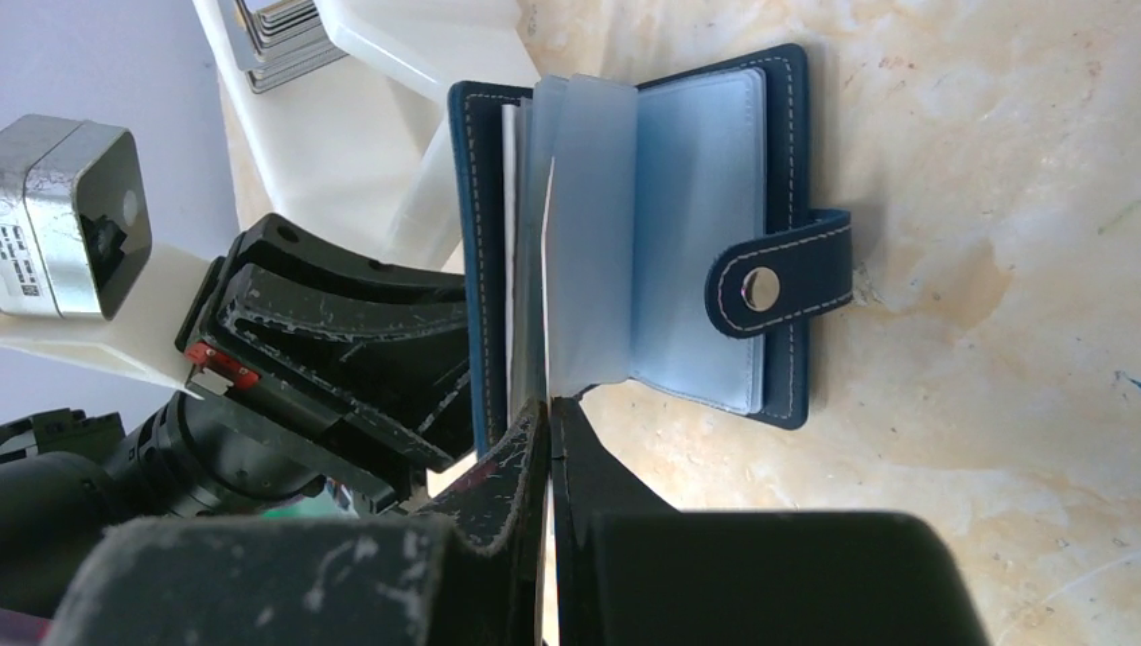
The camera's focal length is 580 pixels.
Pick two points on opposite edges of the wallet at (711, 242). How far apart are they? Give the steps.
Real size ≈ 9.1 cm
Opposite edges: (466, 262), (850, 231)
Size in the image = √((850 - 466)² + (262 - 231)²) = 385 px
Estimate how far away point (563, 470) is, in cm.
9.6
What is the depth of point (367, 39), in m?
0.174
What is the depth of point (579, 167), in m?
0.151
